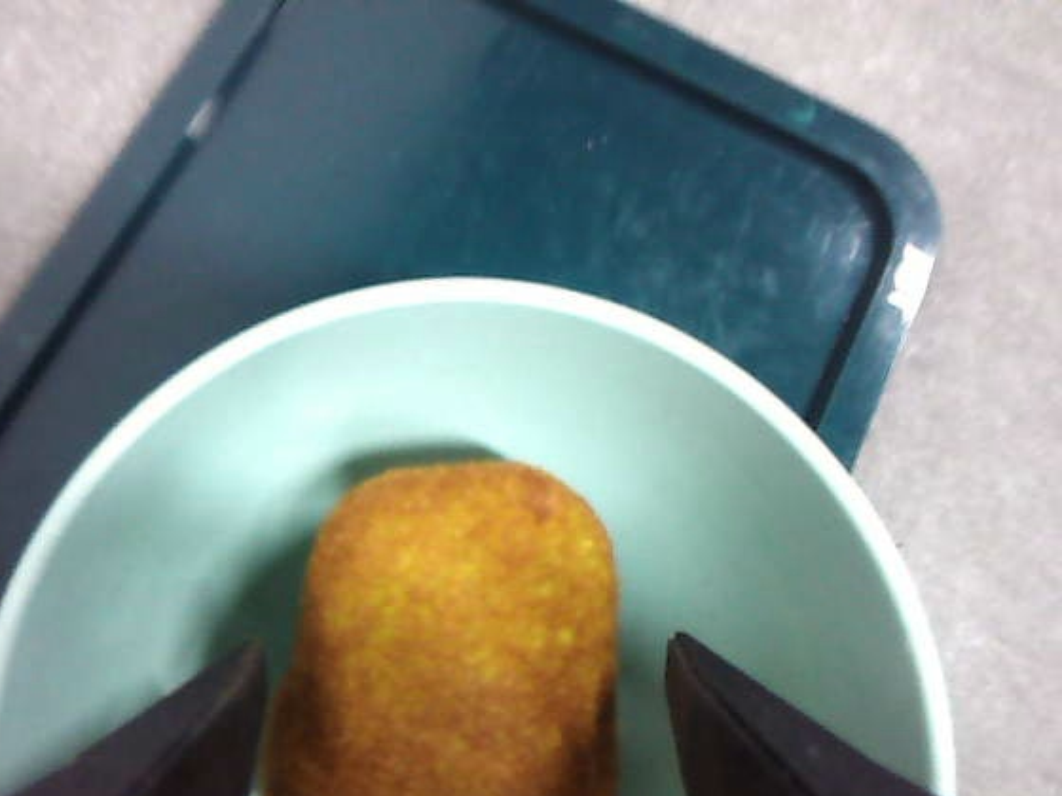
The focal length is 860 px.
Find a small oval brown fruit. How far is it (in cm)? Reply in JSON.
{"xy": [444, 683], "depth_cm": 11.5}
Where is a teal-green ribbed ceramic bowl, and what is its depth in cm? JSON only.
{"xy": [757, 495], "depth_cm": 12.7}
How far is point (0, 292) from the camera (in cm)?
17.9
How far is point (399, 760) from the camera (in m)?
0.114
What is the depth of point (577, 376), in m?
0.135
